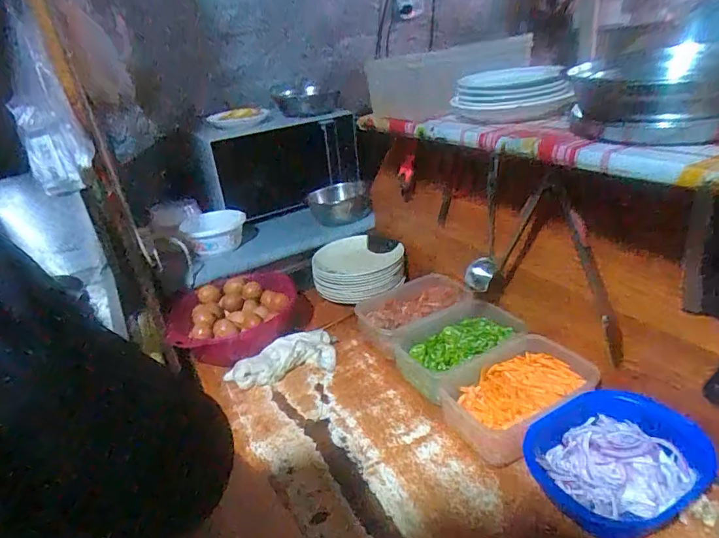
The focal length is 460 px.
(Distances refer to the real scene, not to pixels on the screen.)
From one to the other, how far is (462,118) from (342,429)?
1.762ft

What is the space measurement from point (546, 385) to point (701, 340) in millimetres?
236

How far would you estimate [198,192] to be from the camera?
140.1 cm

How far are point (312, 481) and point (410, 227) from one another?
2.149ft

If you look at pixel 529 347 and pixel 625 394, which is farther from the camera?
pixel 529 347

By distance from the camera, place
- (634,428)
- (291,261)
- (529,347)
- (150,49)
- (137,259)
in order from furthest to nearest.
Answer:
(150,49) → (291,261) → (137,259) → (529,347) → (634,428)

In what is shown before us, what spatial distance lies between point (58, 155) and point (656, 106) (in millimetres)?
856

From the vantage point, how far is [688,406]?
60.5 centimetres

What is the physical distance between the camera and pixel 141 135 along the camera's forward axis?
1.38 m

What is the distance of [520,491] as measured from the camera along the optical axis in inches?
24.68

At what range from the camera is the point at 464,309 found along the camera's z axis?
3.040 feet

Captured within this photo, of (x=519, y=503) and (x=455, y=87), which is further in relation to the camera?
(x=455, y=87)

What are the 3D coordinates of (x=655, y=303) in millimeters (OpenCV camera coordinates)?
(390, 46, 608)

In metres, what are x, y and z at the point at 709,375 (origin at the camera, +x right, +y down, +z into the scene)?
(0.432, 0.132, 0.572)

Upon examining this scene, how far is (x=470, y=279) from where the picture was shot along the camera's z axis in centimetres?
90.2

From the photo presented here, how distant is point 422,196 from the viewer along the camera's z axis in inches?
41.61

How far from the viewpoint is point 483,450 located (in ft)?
2.24

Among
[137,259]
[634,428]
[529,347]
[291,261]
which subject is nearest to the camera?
[634,428]

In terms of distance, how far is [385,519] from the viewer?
0.62 meters

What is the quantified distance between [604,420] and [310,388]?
50.0 cm

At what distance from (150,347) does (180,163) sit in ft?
2.57

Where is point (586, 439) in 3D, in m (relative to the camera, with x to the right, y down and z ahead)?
(0.318, 0.238, 0.647)

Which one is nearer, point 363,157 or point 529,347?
point 529,347
